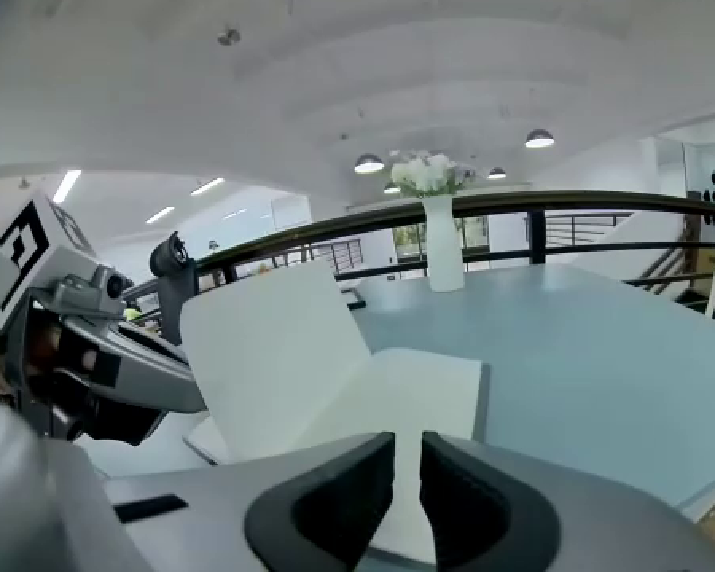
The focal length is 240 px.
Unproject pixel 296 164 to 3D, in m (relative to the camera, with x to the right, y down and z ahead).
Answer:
(-1.206, -2.301, 4.512)

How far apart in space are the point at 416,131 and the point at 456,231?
4.846 m

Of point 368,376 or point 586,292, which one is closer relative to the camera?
point 368,376

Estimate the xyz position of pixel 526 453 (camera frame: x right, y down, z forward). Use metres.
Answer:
(0.116, 0.119, 0.118)

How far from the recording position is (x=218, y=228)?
5.452m

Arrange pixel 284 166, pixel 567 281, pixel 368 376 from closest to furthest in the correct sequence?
pixel 368 376, pixel 567 281, pixel 284 166

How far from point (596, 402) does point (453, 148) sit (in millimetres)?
5762

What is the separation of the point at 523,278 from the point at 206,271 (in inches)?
54.87

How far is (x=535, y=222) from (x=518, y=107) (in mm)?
4617

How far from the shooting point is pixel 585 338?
0.221 meters

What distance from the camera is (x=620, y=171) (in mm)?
2206

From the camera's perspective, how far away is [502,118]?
369.7 centimetres

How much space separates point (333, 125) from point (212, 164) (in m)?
2.244

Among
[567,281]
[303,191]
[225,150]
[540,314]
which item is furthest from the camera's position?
[303,191]

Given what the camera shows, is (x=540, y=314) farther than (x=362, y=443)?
Yes

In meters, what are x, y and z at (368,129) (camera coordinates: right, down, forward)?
(0.103, -2.975, 4.287)

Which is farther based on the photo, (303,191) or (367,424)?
(303,191)

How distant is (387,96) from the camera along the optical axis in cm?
356.7

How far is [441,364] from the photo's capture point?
26.3cm

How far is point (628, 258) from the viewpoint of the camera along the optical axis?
151.8 cm

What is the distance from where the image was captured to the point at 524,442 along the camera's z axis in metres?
0.128

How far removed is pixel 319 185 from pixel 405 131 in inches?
84.79

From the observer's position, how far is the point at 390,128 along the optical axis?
4.260 m
